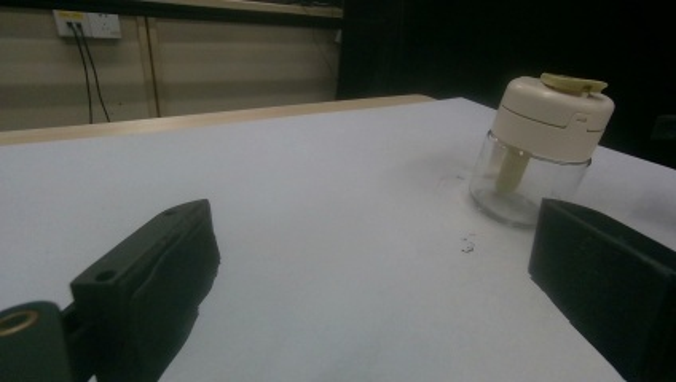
The real-world distance between point (322, 161) and the jar at pixel (533, 180) is approximately 19.8 centimetres.
As far as I can tell, point (24, 252) is 20.5 centimetres from the camera.
From point (544, 80) to point (463, 24) it is 97.0 centimetres.
